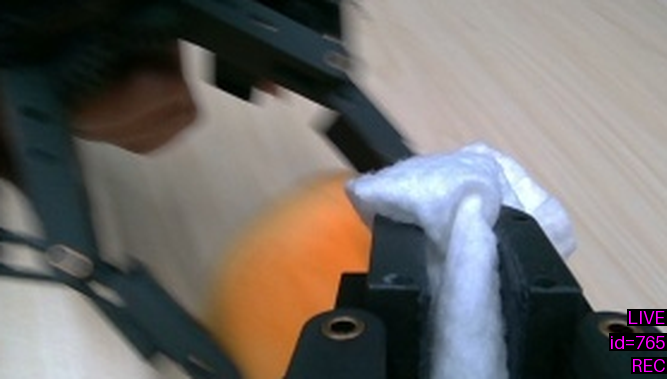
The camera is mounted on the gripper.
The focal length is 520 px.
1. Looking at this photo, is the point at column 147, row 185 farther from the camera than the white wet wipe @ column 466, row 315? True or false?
true
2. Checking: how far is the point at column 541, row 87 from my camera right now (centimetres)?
36.4 centimeters
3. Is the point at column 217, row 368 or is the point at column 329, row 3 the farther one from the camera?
the point at column 329, row 3
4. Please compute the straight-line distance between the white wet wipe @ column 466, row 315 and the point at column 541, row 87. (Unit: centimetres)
32.7 centimeters
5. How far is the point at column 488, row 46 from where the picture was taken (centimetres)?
39.3 centimeters
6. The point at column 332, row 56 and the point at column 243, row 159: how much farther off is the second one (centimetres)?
14.3 centimeters
